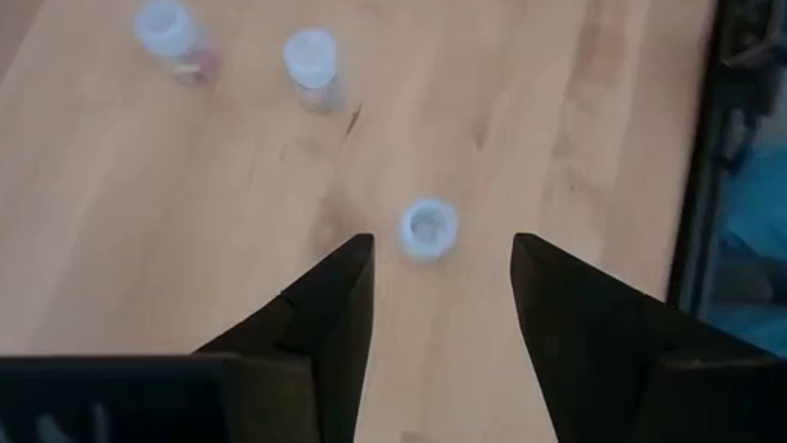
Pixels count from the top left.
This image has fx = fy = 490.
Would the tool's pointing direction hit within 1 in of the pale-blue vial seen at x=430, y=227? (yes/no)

No.

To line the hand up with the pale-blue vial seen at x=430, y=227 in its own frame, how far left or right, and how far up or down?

Move the gripper 0.3 in right and 2.6 in down.

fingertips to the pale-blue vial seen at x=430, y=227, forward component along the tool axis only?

The pale-blue vial seen at x=430, y=227 is 6.0 in ahead.

